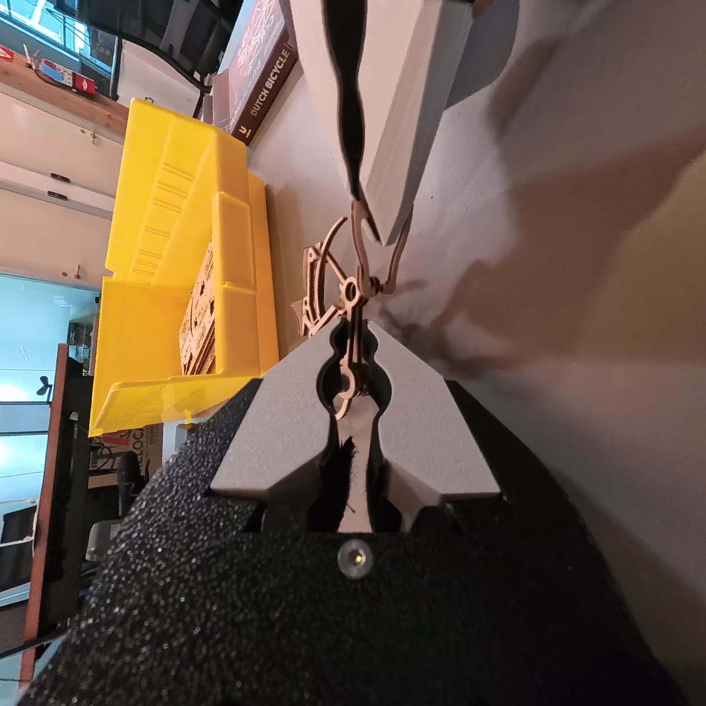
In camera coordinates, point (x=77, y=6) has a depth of 1.274 m.
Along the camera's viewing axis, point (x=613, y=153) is 0.091 m out.
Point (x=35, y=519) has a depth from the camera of 1.104 m.
